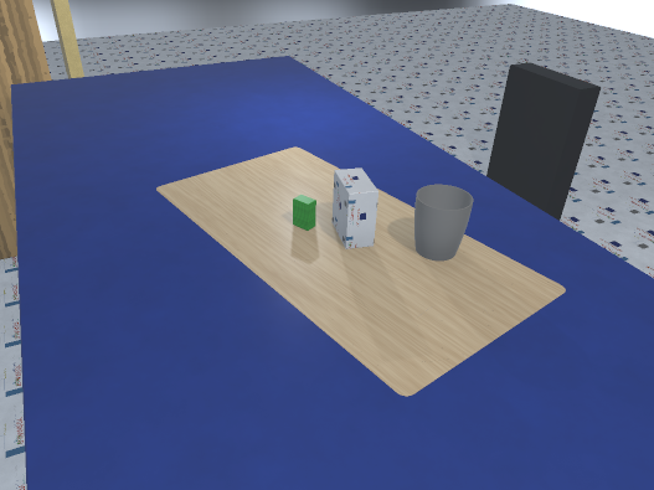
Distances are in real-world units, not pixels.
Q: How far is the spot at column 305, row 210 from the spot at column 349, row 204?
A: 9.5 cm
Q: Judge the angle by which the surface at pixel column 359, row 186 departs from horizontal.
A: 1 deg
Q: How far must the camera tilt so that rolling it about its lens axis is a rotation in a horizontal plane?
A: 57 deg
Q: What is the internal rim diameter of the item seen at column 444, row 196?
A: 7.9 cm
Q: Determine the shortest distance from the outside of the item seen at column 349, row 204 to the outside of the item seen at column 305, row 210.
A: 3.0 cm
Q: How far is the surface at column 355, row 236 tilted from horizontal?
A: 90 deg
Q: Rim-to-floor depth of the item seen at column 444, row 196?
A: 8.9 cm
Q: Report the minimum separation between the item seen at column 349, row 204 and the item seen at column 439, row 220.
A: 5.6 cm
